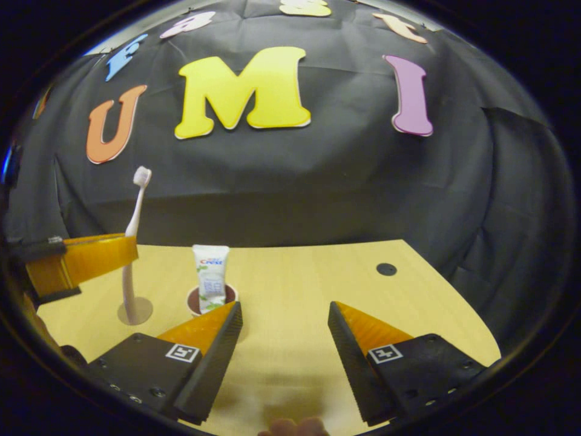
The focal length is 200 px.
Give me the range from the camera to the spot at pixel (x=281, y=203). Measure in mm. 494 millimeters from the camera.
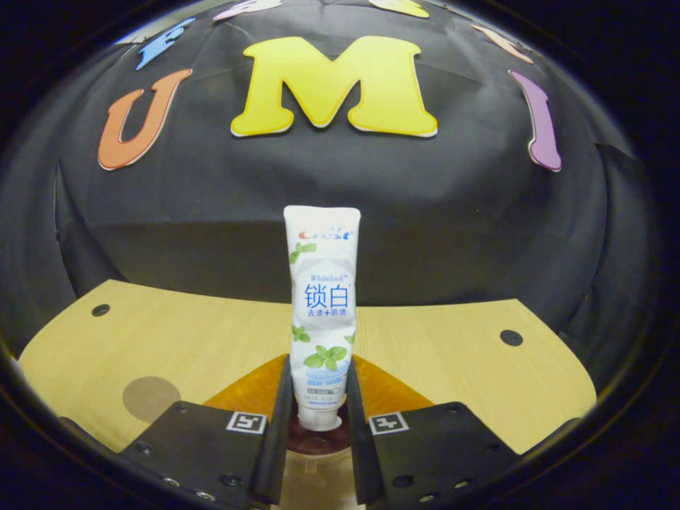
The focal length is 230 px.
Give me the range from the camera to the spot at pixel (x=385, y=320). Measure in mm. 390 millimeters from the camera.
